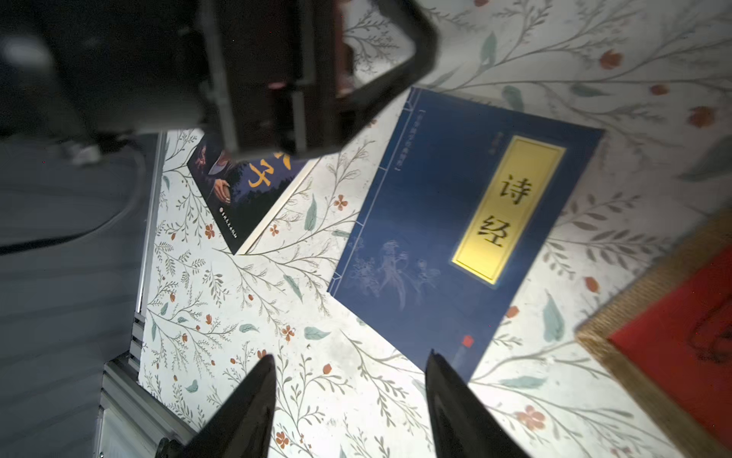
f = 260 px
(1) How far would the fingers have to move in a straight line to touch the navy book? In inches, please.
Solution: 5.6 in from the fingertips.
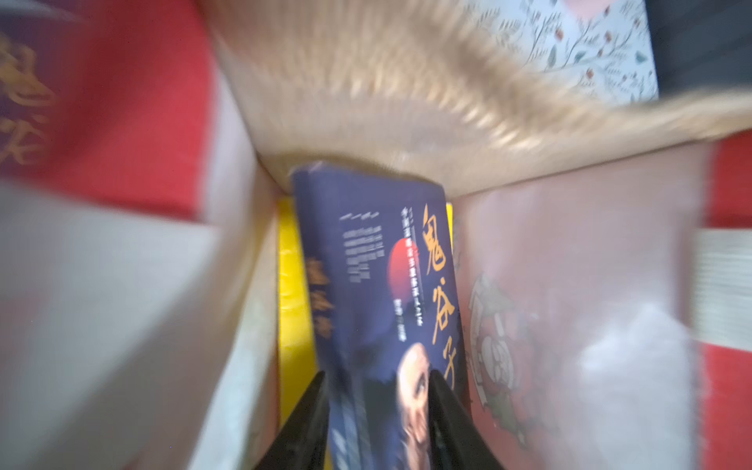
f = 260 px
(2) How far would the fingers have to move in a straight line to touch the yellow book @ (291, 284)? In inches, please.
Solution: 3.6 in from the fingertips.
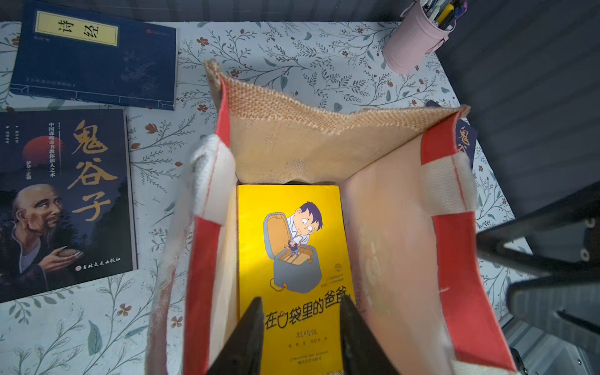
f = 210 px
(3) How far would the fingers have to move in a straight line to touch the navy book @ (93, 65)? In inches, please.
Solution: 16.7 in from the fingertips.
